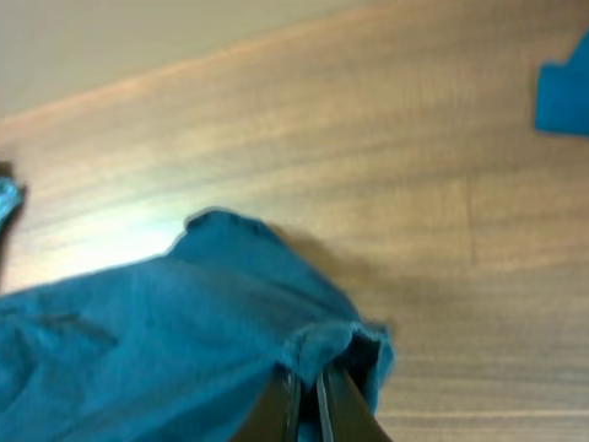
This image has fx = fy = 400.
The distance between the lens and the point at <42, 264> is 57.4 centimeters.
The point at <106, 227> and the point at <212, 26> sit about 31.6 centimeters from each other.
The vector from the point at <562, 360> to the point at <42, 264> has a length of 63.4 centimeters.
